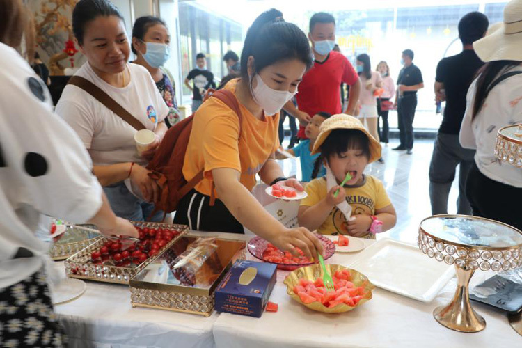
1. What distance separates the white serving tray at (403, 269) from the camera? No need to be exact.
157 cm
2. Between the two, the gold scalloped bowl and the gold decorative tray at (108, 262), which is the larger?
The gold decorative tray
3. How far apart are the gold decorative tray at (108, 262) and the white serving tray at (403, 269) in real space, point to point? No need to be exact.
89 cm
